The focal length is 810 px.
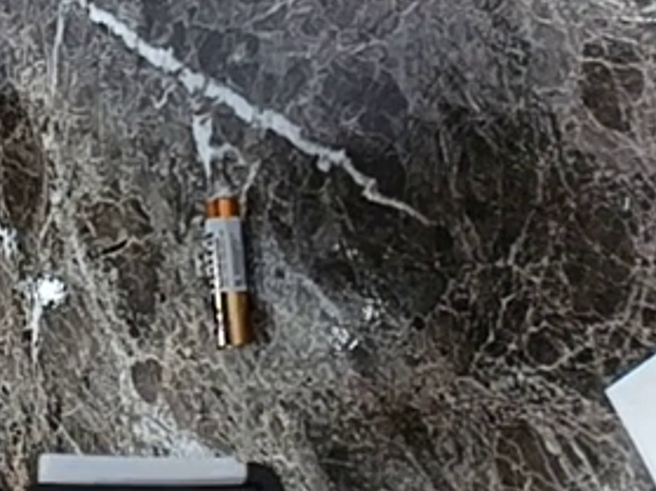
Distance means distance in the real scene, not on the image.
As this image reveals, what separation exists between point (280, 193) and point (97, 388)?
0.11 meters

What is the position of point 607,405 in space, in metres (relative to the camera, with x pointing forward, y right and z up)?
(0.161, 0.059, -0.034)

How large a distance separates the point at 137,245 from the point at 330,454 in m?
0.10

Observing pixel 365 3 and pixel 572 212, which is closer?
pixel 572 212

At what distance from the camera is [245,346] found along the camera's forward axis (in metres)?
0.23

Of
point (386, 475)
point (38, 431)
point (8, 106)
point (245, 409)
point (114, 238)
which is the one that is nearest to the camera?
point (386, 475)

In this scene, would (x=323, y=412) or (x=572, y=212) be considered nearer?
(x=572, y=212)

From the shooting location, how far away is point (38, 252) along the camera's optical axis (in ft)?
1.03

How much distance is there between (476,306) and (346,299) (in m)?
0.04

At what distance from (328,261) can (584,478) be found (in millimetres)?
87

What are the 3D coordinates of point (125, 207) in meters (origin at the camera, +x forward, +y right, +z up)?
(0.274, -0.070, 0.013)

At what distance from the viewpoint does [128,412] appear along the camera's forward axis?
0.27 meters

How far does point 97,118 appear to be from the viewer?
0.29 m

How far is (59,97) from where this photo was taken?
306 mm

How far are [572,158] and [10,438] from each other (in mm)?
269

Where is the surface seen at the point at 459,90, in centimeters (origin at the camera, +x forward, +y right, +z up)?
(18.6, 3.1, 3.5)

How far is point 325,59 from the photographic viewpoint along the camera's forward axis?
0.21m

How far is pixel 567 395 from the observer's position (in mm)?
167

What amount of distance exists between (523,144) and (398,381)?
6.4 cm

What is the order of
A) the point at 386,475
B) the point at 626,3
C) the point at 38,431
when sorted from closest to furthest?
the point at 626,3 < the point at 386,475 < the point at 38,431

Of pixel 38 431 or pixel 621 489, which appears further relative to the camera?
pixel 38 431

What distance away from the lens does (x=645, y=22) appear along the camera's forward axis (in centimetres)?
15.5

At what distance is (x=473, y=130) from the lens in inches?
7.23
